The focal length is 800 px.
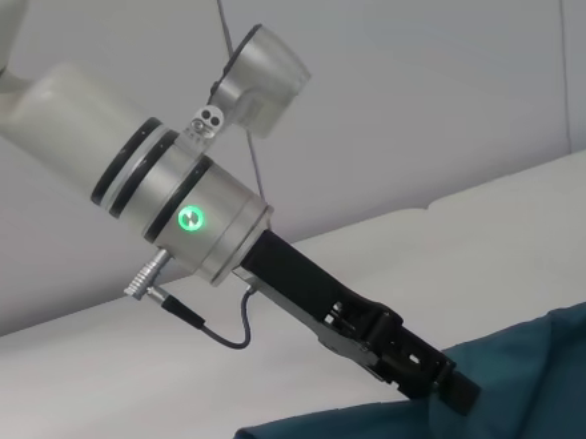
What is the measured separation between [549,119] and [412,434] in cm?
55.7

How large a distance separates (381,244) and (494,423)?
0.335 metres

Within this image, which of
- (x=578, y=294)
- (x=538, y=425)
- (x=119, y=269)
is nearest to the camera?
(x=538, y=425)

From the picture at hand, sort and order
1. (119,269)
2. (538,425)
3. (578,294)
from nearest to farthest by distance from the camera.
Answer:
(538,425), (578,294), (119,269)

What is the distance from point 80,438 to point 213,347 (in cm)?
12.9

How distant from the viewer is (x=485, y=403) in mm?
491

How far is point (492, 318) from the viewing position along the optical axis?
607mm

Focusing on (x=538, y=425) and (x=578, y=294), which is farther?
(x=578, y=294)

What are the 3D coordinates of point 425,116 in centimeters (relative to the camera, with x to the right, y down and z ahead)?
(14.2, -11.1, 86.1)

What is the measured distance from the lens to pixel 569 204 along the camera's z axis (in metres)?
0.791

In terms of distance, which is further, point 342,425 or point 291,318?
point 291,318

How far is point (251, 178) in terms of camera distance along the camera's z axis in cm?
79.4

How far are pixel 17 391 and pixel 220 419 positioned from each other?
198mm

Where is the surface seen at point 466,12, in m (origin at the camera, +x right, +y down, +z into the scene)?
(0.181, -0.216, 0.841)

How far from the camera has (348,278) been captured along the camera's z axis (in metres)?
0.729

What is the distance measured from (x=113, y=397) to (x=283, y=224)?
27.6 cm

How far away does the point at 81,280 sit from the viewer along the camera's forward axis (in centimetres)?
77.9

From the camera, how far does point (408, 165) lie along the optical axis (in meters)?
0.870

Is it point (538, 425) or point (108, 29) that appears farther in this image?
point (108, 29)

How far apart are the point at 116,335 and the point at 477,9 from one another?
0.490 m

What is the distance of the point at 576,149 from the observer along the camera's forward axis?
3.141 ft

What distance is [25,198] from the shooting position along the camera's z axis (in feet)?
2.416

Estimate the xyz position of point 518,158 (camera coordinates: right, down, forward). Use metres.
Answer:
(0.262, -0.071, 0.926)
